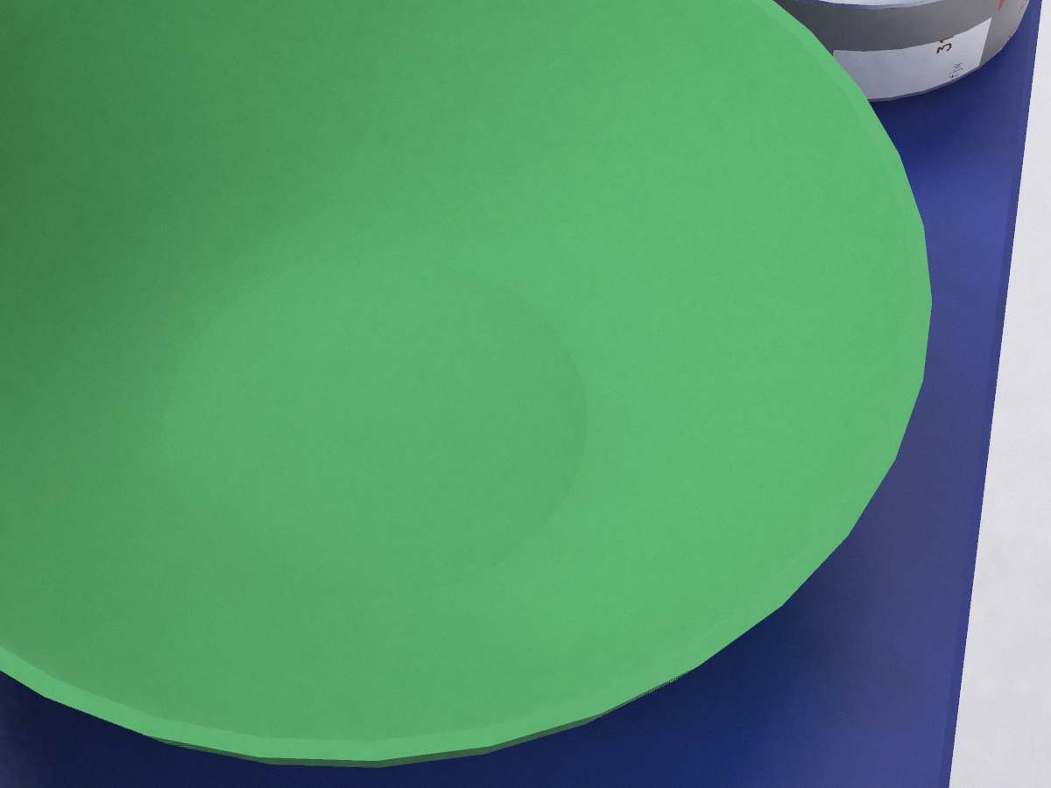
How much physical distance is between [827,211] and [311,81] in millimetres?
106

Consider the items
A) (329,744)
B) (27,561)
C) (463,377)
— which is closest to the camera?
(329,744)

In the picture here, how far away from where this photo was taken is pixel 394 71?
41.0 centimetres

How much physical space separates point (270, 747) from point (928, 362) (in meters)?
0.162

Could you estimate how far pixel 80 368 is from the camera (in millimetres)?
382

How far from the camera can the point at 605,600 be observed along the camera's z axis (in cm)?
35.2

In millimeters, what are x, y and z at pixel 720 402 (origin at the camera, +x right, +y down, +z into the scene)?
(35, 1, 374)

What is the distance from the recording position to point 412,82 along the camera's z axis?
0.410 meters

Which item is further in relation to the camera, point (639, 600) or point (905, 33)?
point (905, 33)

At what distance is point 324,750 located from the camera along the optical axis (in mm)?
291

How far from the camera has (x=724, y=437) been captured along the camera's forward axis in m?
0.368

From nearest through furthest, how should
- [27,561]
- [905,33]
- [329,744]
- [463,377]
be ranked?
1. [329,744]
2. [27,561]
3. [463,377]
4. [905,33]

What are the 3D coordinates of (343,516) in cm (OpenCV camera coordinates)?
(-3.2, 2.1, 36.9)

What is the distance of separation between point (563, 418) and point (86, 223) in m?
0.096

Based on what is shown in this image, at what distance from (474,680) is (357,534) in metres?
0.041

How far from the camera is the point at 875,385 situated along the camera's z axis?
340mm

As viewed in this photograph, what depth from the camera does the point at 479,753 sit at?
30.0cm

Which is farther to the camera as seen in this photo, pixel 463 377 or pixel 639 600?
pixel 463 377

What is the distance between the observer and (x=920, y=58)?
16.62 inches

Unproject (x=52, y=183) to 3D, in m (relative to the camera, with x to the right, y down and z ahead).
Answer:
(-0.087, -0.039, 0.389)

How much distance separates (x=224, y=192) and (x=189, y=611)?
91 mm

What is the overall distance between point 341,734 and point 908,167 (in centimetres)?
17.8
